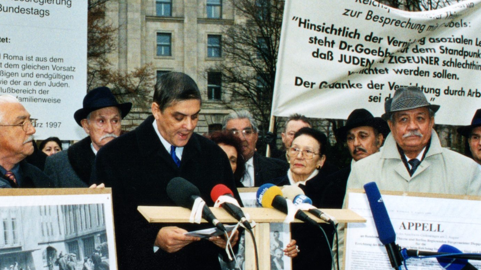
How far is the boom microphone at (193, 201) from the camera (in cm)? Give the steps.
Edges: (170, 180), (224, 234)
Real size across the line of sight: about 30.6 cm
Size in the image = sqrt((224 - 170)^2 + (234 - 180)^2) = 76 px
Focal length: about 670 px
Depth = focal length * real size / size in the image = 670 * 30.6 / 76 = 269.8 cm
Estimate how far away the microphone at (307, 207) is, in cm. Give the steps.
Edges: (286, 185), (329, 223)
Real size across the line of sight: about 22.9 cm
Size in the image = sqrt((329 - 286)^2 + (223 - 185)^2) = 57 px
Depth = focal length * real size / size in the image = 670 * 22.9 / 57 = 269.2 cm
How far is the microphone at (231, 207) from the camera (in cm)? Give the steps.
Edges: (219, 184), (248, 229)
Real size across the line of sight: about 19.9 cm
Size in the image = sqrt((248 - 219)^2 + (229 - 184)^2) = 54 px
Depth = focal length * real size / size in the image = 670 * 19.9 / 54 = 246.9 cm
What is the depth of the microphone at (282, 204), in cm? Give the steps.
Edges: (256, 200), (316, 222)
Real size across the line of sight: about 25.5 cm
Size in the image = sqrt((316 - 256)^2 + (222 - 200)^2) = 64 px
Depth = focal length * real size / size in the image = 670 * 25.5 / 64 = 267.0 cm
